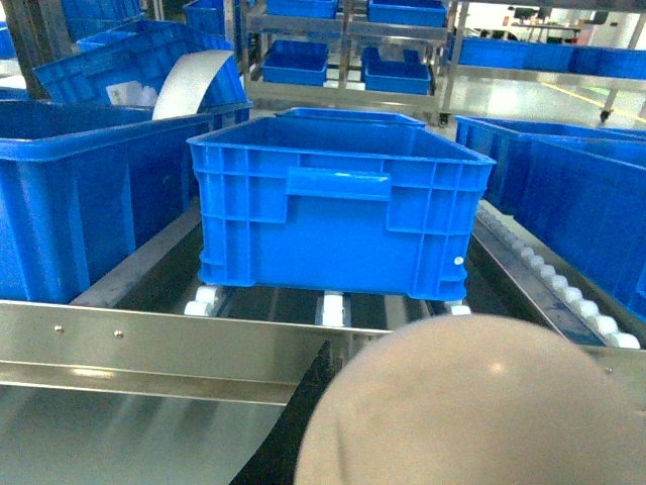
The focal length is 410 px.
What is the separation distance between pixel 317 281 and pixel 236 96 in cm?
76.4

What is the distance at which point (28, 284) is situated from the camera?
14.46 inches

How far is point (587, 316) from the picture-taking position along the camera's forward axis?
485mm

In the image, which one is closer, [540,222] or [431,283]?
[431,283]

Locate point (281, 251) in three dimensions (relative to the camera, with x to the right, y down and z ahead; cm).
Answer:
(-5.7, -0.3, 44.6)

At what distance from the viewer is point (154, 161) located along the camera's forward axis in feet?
1.76

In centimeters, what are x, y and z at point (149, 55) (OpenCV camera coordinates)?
(-34.5, -37.4, 75.4)

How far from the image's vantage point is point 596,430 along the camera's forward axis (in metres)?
0.07

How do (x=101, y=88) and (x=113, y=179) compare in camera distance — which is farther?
(x=101, y=88)

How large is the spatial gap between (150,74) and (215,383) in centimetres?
63.9

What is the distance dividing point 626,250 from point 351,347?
0.37m

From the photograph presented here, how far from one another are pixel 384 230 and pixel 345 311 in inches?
3.99

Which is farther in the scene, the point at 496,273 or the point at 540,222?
the point at 540,222

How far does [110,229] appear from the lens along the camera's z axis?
0.45 m

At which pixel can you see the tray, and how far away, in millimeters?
(338, 237), 437 millimeters

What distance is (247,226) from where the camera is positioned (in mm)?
427

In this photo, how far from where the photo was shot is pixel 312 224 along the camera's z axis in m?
0.43

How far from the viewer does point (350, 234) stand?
0.44m
